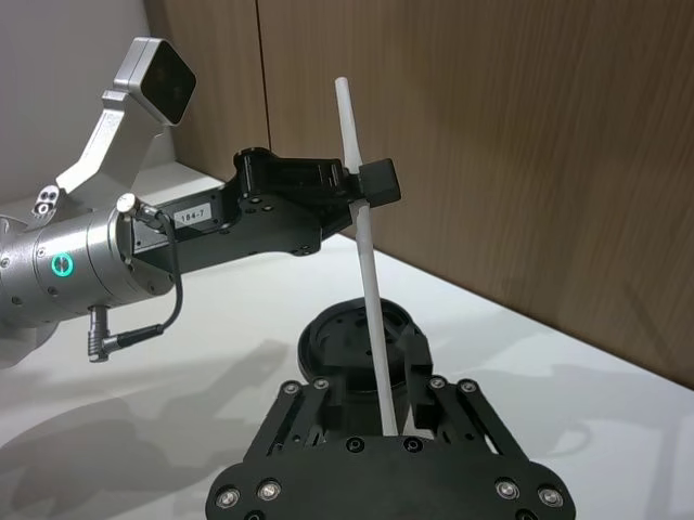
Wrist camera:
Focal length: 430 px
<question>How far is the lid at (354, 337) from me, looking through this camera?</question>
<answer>Roughly 0.287 m.</answer>
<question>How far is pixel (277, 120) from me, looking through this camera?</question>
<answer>Roughly 0.646 m.</answer>
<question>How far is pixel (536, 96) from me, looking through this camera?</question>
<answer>Roughly 0.379 m.</answer>
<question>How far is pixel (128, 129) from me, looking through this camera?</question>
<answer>Roughly 0.260 m.</answer>
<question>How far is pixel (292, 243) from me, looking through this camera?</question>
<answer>Roughly 0.239 m.</answer>
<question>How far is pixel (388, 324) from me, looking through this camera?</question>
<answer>Roughly 0.298 m.</answer>
